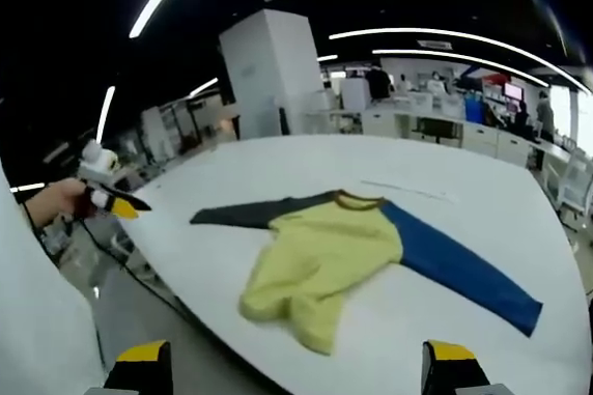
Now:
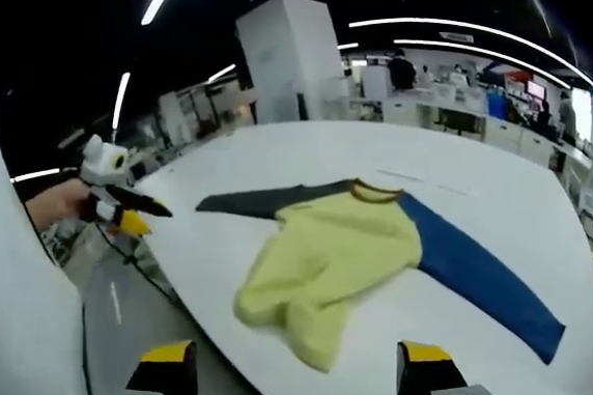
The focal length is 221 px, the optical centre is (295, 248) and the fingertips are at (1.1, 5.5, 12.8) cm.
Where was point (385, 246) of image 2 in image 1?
[369, 246]
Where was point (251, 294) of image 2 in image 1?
[254, 294]
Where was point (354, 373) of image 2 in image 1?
[353, 355]
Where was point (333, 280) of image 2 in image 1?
[326, 277]
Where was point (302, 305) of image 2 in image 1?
[303, 299]
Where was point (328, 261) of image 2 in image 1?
[320, 263]
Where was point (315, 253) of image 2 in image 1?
[308, 257]
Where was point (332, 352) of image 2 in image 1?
[331, 337]
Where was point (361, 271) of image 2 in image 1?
[350, 268]
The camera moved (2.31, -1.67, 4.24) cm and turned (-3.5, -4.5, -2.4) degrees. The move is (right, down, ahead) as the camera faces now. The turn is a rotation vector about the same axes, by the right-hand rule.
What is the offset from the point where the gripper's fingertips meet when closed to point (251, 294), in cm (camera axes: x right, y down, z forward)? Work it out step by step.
Same point in image 1: (254, 294)
Lens distortion: small
With the camera's turn undone = (254, 294) rotated by (3.5, 4.5, 2.4) degrees = (271, 278)
Disparity in x = 271 - 251 = 20 px
Pixels from centre = 271 - 295 = -24 px
Depth = (focal length · move right - pixels from centre · move ahead) / disparity = (221 · 2.31 - (-24) · 4.24) / 20 = (510.51 - (-101.76)) / 20 = 612.27 / 20 = 30.6 cm
Right of the camera ≈ -6.3 cm
Down from the camera ≈ 6.6 cm
From the fingertips = (right, down, depth) - fingertips = (-6.3, 6.6, 30.6) - (1.1, 5.5, 12.8) = (-7.4, 1.1, 17.8) cm
If I closed now, would that point be between the fingertips? no
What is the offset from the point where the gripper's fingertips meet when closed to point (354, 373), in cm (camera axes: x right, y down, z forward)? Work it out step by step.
Same point in image 1: (353, 355)
Lens distortion: too large to triangulate
Estimated depth ≈ 22.0 cm
Right of the camera ≈ 6.8 cm
Down from the camera ≈ 14.6 cm
From the fingertips = (right, down, depth) - fingertips = (6.8, 14.6, 22.0) - (1.1, 5.5, 12.8) = (5.7, 9.1, 9.2) cm
If I closed now, would that point be between the fingertips? no
